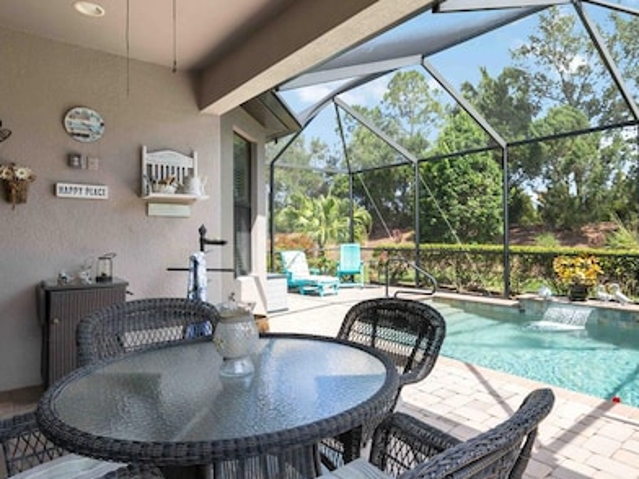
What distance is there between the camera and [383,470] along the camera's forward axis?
1.71 meters

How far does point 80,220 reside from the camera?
427 centimetres

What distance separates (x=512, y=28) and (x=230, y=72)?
17.1ft

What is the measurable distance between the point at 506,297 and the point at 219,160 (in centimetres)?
600

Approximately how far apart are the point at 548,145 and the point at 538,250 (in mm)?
2915

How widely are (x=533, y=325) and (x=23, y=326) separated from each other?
6.48 m

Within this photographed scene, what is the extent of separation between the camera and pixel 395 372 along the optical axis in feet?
5.53

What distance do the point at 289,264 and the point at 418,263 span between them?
3050 mm

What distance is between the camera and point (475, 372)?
4.09 meters

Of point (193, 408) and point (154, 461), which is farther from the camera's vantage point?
point (193, 408)

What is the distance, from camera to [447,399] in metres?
3.42

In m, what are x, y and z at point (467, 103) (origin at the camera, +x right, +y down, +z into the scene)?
(2.61, -2.39, 7.47)

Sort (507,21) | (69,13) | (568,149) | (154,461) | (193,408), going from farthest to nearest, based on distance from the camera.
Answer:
(568,149), (507,21), (69,13), (193,408), (154,461)

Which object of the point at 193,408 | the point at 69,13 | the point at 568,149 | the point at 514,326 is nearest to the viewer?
the point at 193,408

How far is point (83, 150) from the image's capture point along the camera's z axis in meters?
4.27

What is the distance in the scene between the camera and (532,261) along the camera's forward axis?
8711 millimetres

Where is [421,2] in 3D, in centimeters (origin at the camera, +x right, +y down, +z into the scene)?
(63, -144, 259)

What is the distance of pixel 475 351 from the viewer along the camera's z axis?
5.71 metres

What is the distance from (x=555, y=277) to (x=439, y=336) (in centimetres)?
725

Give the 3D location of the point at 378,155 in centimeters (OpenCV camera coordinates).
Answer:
(165, -226, 1172)

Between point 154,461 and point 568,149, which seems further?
point 568,149

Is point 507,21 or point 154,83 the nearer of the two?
point 154,83

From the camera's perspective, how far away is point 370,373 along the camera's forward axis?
1696 mm
